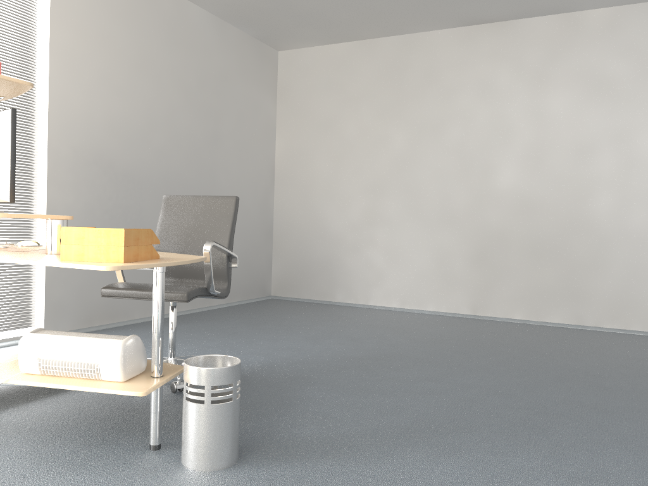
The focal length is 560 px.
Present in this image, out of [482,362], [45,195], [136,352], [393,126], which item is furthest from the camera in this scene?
[393,126]

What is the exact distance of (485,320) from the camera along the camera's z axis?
5609 millimetres

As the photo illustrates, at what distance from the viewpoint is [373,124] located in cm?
624

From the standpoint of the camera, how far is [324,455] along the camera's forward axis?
2.15 metres

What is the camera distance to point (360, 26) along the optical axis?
5877 millimetres

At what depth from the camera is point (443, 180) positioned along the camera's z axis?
19.3 feet

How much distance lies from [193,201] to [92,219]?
149 cm

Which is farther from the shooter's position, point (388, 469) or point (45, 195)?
point (45, 195)

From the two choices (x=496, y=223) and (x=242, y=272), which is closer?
(x=496, y=223)

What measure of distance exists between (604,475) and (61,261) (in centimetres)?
207

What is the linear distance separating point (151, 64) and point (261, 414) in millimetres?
3534

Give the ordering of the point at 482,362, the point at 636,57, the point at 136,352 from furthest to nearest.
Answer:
the point at 636,57 > the point at 482,362 > the point at 136,352

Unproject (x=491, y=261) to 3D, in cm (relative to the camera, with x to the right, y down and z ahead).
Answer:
(169, 18, 567)

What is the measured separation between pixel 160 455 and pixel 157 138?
3.51 m

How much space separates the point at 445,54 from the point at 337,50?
1.27m

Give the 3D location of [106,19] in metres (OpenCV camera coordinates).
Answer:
(-1.73, -1.78, 4.48)

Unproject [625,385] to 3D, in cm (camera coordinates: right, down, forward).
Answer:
(177, 84, 330)

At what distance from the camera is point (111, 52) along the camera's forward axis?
4.53m

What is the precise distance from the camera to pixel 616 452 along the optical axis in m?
2.28

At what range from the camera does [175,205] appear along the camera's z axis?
3399 millimetres

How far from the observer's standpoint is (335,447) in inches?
87.8

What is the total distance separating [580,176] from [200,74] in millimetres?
3788

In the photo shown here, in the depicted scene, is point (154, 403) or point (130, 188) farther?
point (130, 188)
